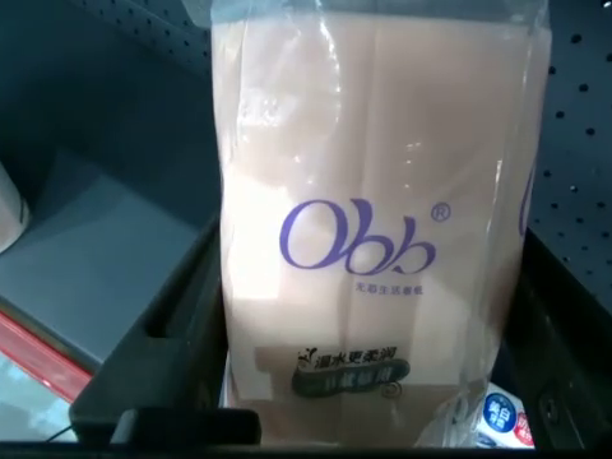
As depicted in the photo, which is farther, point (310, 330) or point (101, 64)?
point (101, 64)

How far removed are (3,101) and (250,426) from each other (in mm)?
496

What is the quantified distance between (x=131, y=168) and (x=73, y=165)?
0.052 m

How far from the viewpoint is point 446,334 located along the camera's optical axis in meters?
0.081

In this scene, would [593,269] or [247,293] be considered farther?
[593,269]

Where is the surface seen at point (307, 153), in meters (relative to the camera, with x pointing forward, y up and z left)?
(0.071, 0.013, 0.000)

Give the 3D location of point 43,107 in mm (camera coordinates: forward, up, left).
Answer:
(435, 124, 266)

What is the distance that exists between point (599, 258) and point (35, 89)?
1.930ft

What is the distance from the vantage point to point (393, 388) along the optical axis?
85 millimetres

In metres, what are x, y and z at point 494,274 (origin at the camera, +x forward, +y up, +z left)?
(0.080, -0.009, -0.037)

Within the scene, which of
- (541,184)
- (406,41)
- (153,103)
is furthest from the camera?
(153,103)

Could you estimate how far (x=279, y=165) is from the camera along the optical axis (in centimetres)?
7.2

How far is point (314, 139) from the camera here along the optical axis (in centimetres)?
7.0

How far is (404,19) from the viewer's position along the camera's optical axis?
0.064 meters

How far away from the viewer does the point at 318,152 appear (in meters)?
0.070

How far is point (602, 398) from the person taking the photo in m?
0.062

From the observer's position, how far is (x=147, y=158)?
1.380 ft

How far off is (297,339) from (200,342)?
18 millimetres

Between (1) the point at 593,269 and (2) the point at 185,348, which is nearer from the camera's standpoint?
(2) the point at 185,348

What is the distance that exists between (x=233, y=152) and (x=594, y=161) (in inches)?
13.70

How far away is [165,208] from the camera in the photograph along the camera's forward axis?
0.396m

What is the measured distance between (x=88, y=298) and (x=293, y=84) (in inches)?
12.94

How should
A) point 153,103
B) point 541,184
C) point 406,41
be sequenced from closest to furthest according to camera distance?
point 406,41
point 541,184
point 153,103
